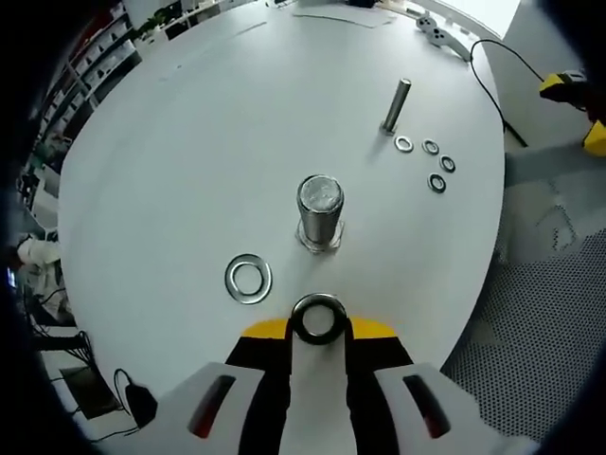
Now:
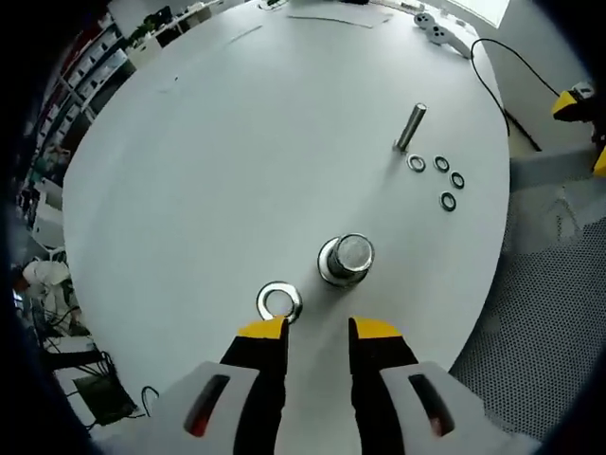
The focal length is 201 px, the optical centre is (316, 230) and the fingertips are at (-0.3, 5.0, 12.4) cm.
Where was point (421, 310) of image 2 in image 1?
[408, 298]
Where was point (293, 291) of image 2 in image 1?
[262, 264]
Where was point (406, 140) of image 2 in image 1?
[392, 120]
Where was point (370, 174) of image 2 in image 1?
[355, 155]
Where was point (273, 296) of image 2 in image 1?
[242, 270]
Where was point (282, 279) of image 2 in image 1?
[252, 252]
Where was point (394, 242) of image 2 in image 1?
[377, 219]
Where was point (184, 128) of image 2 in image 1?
[179, 111]
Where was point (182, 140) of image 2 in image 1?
[176, 122]
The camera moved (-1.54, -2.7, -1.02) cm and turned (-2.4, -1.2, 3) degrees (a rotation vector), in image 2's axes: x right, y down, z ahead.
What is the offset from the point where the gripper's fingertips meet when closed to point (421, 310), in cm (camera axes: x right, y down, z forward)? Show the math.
Same point in image 1: (408, 298)
Lens distortion: too large to triangulate
Depth ≈ 14.1 cm
Right of the camera ≈ 8.8 cm
Down from the camera ≈ 6.6 cm
Offset = (right, down, depth) - fingertips = (8.8, 6.6, 14.1) - (-0.3, 5.0, 12.4) = (9.1, 1.6, 1.7) cm
Between the fingers? no
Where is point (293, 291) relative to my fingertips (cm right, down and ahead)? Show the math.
Same point in image 1: (262, 264)
Lens distortion: small
Without the rotation = (262, 264) rotated by (2.4, 1.2, -3) degrees = (268, 258)
Parallax in y = 258 - 291 = -33 px
Pixels from centre = 258 - 230 = 28 px
Depth = (focal length * move down - pixels from centre * move ahead) / parallax = (201 * (-2.7) - 28 * (-1.02)) / (-33) = (-542.7 - (-28.56)) / (-33) = -514.14 / (-33) = 15.6 cm
Right of the camera ≈ -1.9 cm
Down from the camera ≈ 4.9 cm
Offset = (right, down, depth) - fingertips = (-1.9, 4.9, 15.6) - (-0.3, 5.0, 12.4) = (-1.6, -0.1, 3.2) cm
Between the fingers? no
